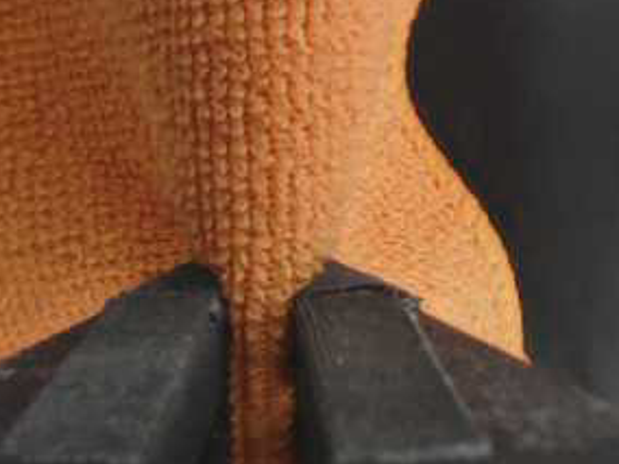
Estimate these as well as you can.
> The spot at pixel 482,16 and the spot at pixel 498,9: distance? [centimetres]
0.3
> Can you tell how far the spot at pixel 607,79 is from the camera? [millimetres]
271
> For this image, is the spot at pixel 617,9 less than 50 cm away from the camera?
Yes.
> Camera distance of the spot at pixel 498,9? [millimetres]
270
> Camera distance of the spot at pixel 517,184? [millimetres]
274
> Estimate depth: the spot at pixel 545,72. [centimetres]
27.1
